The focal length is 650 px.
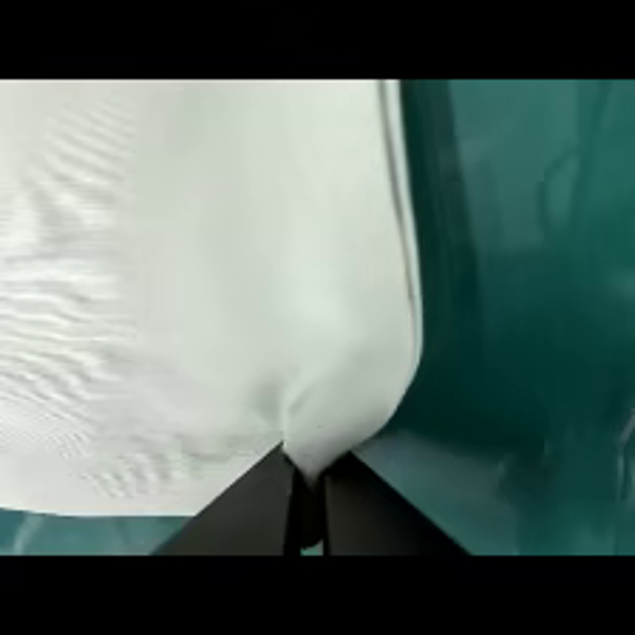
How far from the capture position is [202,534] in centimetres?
10.9

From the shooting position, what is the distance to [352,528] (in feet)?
0.383

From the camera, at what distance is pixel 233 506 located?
0.123 m

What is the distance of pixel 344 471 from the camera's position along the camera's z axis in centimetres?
14.1

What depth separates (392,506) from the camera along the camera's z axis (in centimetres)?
12.3

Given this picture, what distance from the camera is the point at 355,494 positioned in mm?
130

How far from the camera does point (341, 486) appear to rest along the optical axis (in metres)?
0.136

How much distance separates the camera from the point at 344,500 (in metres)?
0.129
